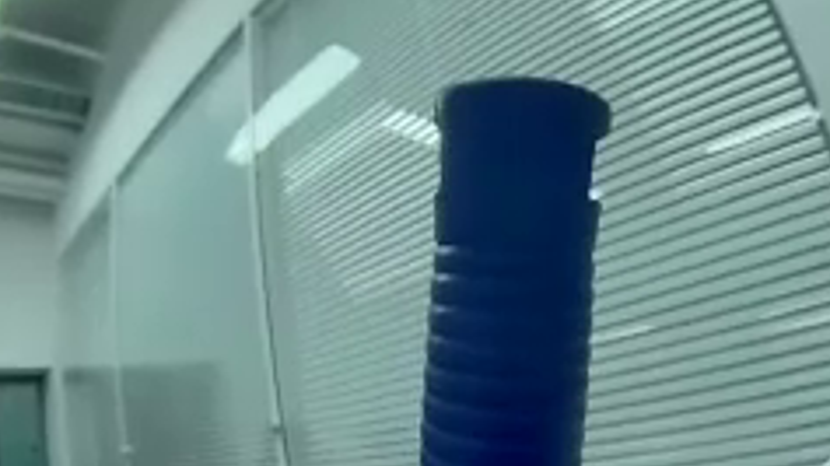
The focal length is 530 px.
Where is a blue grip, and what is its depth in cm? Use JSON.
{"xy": [516, 215], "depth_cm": 7.9}
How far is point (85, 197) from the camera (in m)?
2.430
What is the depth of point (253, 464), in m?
1.309
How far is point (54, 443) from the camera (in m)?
2.823
